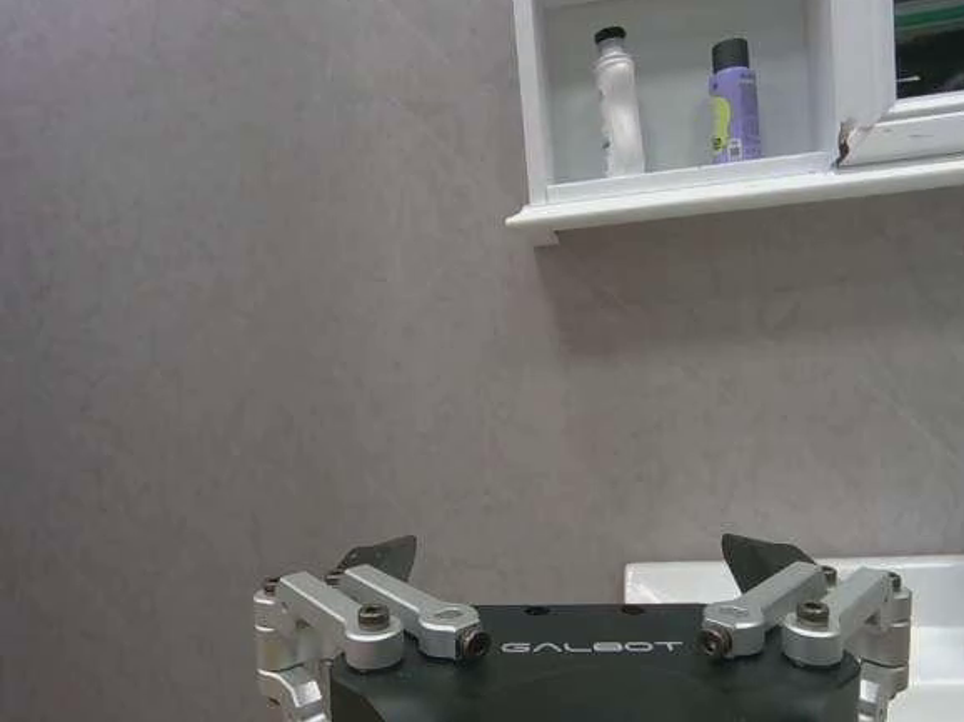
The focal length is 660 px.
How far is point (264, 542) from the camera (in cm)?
83.4
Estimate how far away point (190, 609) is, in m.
0.864
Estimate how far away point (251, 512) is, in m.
0.833
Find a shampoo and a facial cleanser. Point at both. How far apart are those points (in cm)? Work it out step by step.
Shampoo: pixel (733, 100), depth ≈ 61.0 cm
Facial cleanser: pixel (621, 104), depth ≈ 62.6 cm
Offset across the image ≈ 10.3 cm
Depth offset = 62.6 - 61.0 = 1.6 cm
Straight-line distance = √(offset across the image² + depth offset²) = √(10.3² + 1.6²) = 10.4 cm
